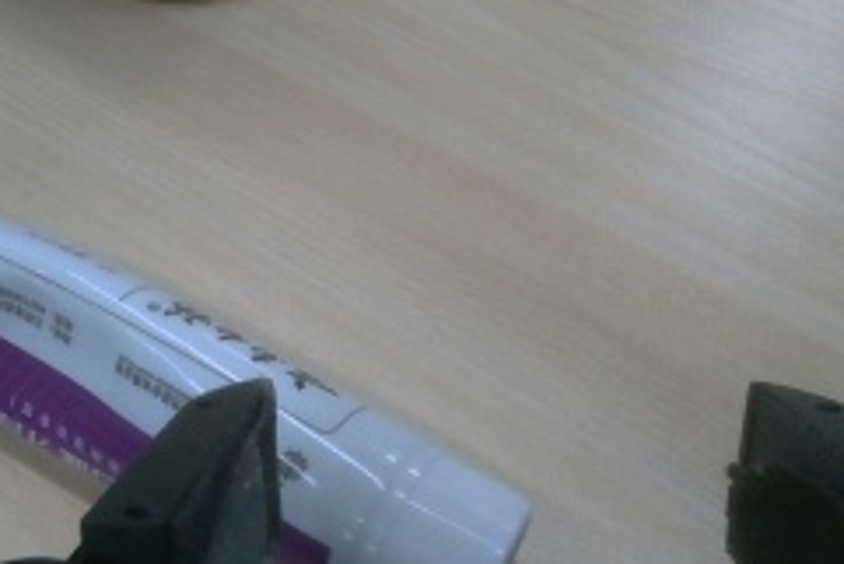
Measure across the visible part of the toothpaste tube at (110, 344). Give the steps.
Real size ≈ 3.4 cm
Edges: (54, 454), (143, 283)
Apparent size = √((143 − 54)² + (454 − 283)²) = 193 px
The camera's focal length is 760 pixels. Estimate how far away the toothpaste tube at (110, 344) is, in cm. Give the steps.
Distance = focal length × real size ÷ apparent size = 760 × 3.4 ÷ 193 = 13.4 cm
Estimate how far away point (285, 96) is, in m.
0.199
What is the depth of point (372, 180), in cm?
18.4
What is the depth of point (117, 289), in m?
0.127
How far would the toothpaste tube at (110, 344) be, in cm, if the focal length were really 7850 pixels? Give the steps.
Distance = focal length × real size ÷ apparent size = 7850 × 3.4 ÷ 193 = 138.3 cm
